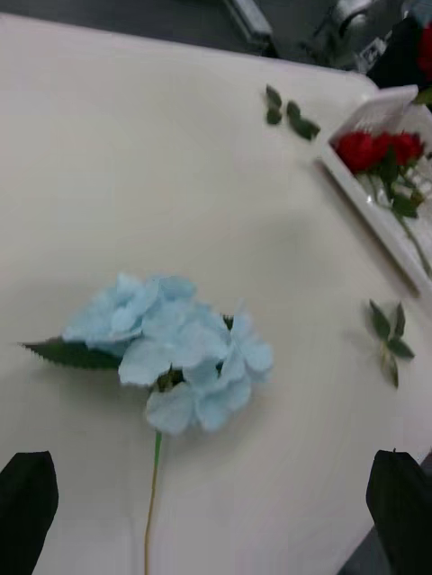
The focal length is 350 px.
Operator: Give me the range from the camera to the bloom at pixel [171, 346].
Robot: Roughly 23.8 centimeters from the viewpoint.
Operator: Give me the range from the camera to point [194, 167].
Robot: Roughly 48.0 centimeters from the viewpoint.
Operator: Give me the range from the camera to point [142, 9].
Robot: Roughly 196.2 centimeters from the viewpoint.
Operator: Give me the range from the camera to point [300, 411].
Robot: Roughly 39.8 centimeters from the viewpoint.
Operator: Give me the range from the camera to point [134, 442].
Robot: Roughly 30.3 centimeters from the viewpoint.
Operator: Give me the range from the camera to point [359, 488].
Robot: Roughly 39.4 centimeters from the viewpoint.
